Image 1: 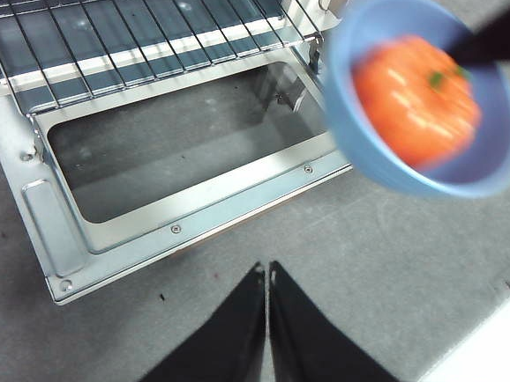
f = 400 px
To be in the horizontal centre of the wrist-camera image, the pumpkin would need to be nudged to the left.
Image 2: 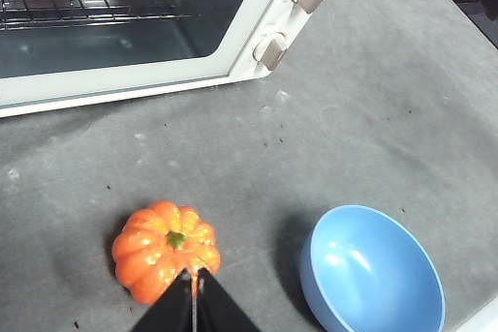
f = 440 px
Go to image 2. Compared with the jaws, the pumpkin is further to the left in the image.
